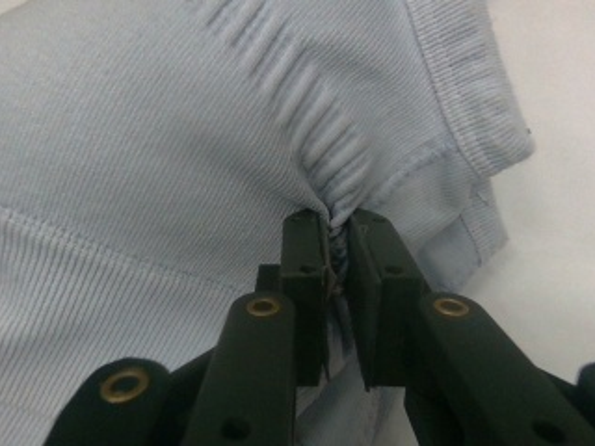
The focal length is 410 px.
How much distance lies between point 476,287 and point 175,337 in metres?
0.09

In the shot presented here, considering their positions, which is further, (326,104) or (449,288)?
(449,288)

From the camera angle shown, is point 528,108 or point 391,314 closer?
point 391,314

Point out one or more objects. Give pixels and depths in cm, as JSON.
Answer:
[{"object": "cloth", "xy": [132, 168], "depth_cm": 9.0}]

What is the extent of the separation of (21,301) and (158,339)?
0.03 m

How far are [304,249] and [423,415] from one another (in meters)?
0.04

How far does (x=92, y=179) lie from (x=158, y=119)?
2.0 cm

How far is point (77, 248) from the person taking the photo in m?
0.09

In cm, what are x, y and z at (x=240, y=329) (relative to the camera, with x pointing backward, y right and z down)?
(-6.5, -0.9, 1.7)

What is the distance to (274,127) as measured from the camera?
9.9 centimetres

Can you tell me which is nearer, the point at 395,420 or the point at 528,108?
the point at 395,420

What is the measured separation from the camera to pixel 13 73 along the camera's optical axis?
105 millimetres

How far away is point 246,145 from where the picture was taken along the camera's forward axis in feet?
0.31

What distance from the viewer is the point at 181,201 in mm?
94

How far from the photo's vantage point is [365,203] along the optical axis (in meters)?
0.11

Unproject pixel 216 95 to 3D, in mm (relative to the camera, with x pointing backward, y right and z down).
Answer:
(-100, -20, -32)

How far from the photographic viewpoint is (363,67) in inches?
3.85

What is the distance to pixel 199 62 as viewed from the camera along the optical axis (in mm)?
89
